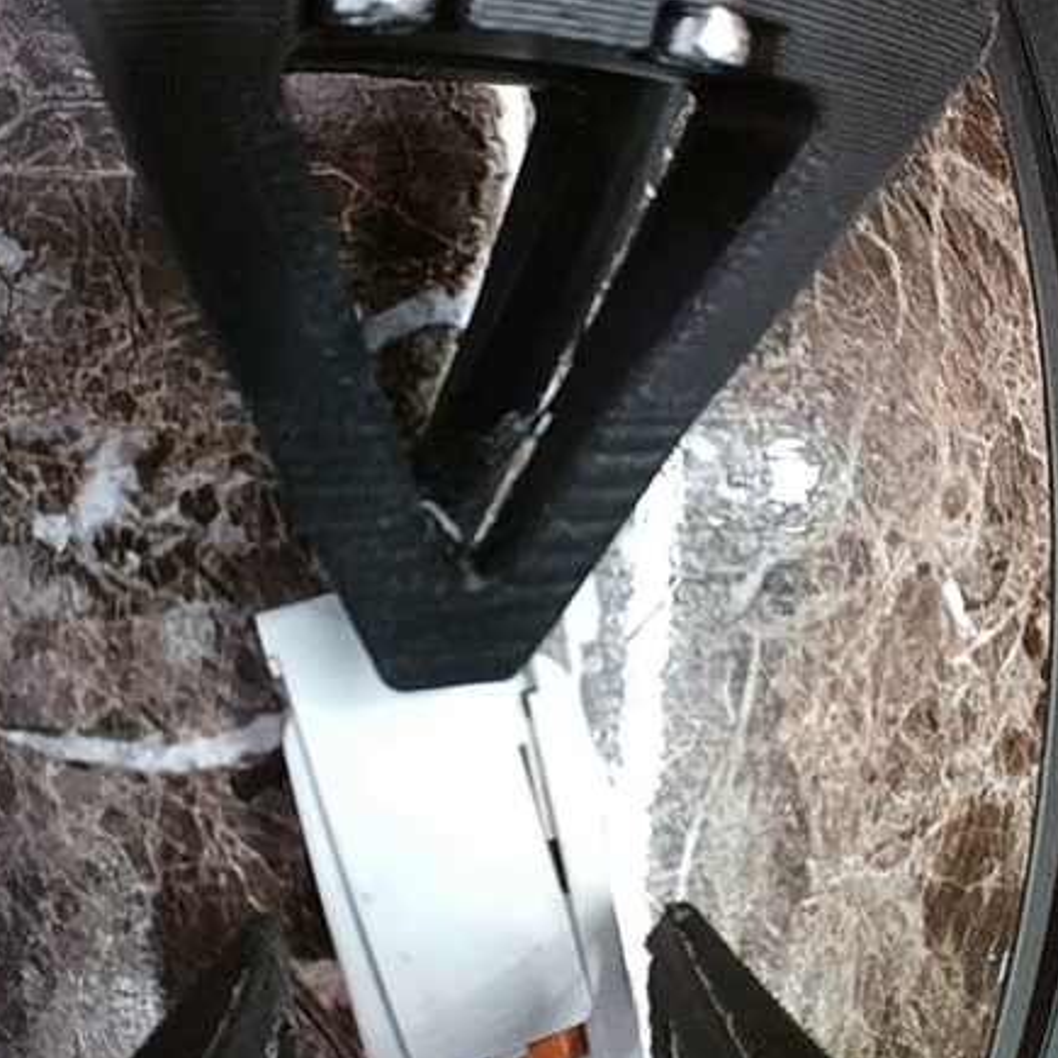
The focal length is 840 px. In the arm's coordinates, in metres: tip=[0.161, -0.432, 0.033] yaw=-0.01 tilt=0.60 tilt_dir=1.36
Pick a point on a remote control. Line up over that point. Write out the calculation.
Remote control: pixel (429, 871)
Where the gripper would land: (473, 949)
Gap right in the image ≈ -0.006 m
Gap up in the image ≈ 0.011 m
Image right, in the arm's axes = (cos(yaw), sin(yaw)) = (cos(-0.01), sin(-0.01)) = (1.000, -0.010)
Image up, in the arm's axes = (-sin(yaw), cos(yaw)) = (0.010, 1.000)
Move = gap right × image right + gap up × image up = -0.006 × (1.000, -0.010) + 0.011 × (0.010, 1.000) = (-0.006, 0.011) m
New position = tip + move = (0.161, -0.432) + (-0.006, 0.011) = (0.155, -0.421) m
Length of the move = √((-0.006)² + 0.011²) = 0.013 m
Already lined up (within 0.02 m)? 0.013 < 0.02, so yes
